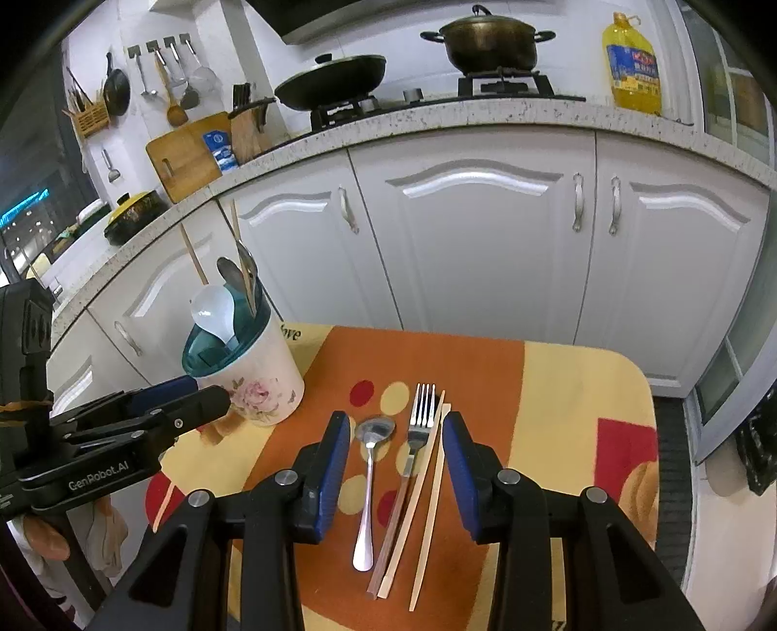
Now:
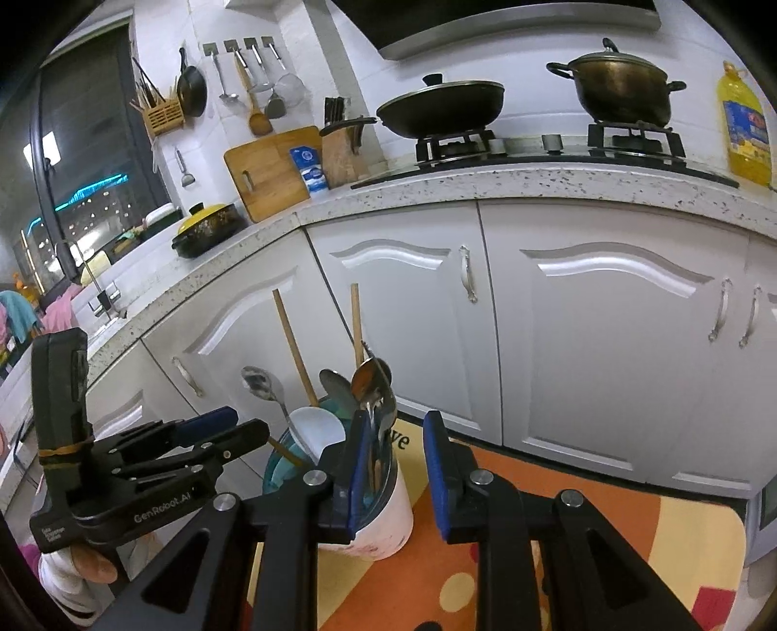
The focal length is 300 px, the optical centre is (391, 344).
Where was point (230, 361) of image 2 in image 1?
[162, 320]
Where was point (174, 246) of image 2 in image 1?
[106, 235]
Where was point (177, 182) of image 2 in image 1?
[104, 179]
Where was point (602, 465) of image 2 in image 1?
hidden
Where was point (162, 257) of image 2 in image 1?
[96, 250]
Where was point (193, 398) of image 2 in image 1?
[133, 358]
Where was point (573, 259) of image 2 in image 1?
[429, 180]
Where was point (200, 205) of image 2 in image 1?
[126, 195]
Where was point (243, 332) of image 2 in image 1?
[171, 293]
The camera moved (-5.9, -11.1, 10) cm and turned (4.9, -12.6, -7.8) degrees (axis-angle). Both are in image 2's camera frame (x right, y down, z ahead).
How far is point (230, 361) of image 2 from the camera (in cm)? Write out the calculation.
Match in image 1: (162, 320)
Lens distortion: too large to triangulate
Depth by eye ~ 60.8 cm
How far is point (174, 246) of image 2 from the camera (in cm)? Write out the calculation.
Match in image 1: (106, 235)
Lens distortion: too large to triangulate
Depth by eye ~ 71.8 cm
